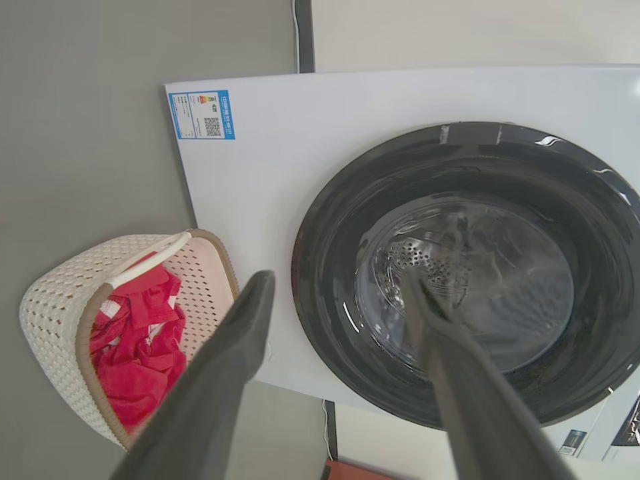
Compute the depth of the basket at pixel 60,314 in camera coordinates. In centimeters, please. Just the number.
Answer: 35.1
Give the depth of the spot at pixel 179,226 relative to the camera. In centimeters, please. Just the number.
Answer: 64.7
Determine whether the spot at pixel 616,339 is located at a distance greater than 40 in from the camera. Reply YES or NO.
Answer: NO.
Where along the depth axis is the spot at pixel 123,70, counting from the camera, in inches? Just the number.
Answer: 20.1
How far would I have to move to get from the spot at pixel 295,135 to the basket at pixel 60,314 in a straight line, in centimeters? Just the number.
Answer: 37.5
